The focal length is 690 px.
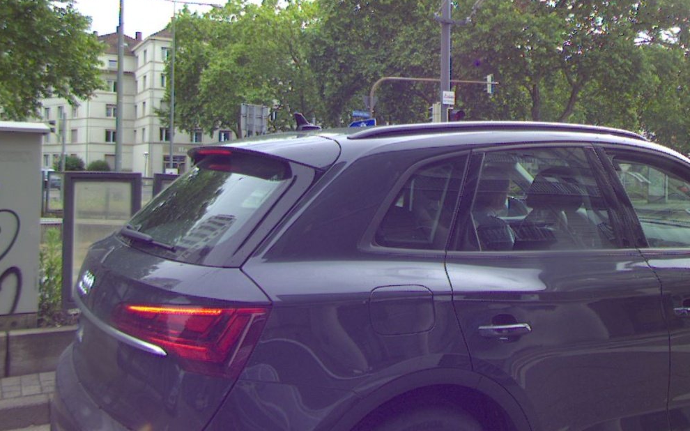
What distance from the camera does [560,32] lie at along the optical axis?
35.9 meters

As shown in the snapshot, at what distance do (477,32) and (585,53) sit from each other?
10341 mm

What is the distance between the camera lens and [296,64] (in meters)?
55.1

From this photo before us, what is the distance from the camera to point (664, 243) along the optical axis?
9.03ft

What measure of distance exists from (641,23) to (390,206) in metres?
50.1

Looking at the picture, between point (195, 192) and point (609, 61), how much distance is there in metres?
36.2

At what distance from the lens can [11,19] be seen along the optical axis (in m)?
30.2

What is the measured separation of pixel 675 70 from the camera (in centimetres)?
4448

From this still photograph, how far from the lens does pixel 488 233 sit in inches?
143

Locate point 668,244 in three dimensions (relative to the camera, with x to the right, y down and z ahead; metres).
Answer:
(1.33, 0.12, 2.76)

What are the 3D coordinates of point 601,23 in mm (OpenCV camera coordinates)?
(13800, -9908, 35575)

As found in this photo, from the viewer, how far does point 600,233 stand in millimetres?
2719

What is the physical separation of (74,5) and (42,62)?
3.42m

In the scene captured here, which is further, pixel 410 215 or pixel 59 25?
pixel 59 25

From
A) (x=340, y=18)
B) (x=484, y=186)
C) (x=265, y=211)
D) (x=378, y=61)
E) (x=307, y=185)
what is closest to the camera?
(x=265, y=211)

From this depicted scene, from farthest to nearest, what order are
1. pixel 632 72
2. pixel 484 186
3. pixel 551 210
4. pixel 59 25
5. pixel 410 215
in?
pixel 632 72
pixel 59 25
pixel 484 186
pixel 551 210
pixel 410 215

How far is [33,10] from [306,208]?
3346cm

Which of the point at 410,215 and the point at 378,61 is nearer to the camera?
the point at 410,215

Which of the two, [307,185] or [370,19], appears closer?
[307,185]

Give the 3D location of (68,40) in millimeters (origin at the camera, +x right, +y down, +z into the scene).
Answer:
(-12648, -7744, 31790)

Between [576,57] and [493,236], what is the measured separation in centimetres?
3689

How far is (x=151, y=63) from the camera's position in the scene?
79.7 m

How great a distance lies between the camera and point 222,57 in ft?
173
